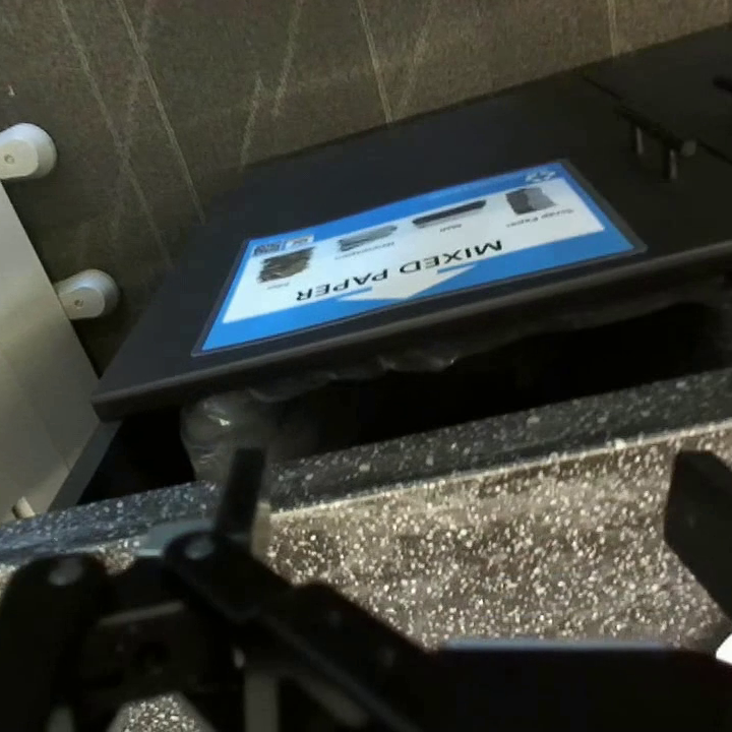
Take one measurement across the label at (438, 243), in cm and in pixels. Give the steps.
Physical size ≈ 28.2 cm
Opposite edges: (224, 294), (600, 205)
Size in the image = √((600 − 224)² + (294 − 205)²) = 386 px
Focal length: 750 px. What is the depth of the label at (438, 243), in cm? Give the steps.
Depth = focal length × physical size ÷ size in the image = 750 × 28.2 ÷ 386 = 54.8 cm
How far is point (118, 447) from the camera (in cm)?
47.7
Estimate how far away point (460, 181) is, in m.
0.657
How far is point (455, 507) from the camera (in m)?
0.293
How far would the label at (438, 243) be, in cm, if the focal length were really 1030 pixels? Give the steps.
Depth = focal length × physical size ÷ size in the image = 1030 × 28.2 ÷ 386 = 75.2 cm
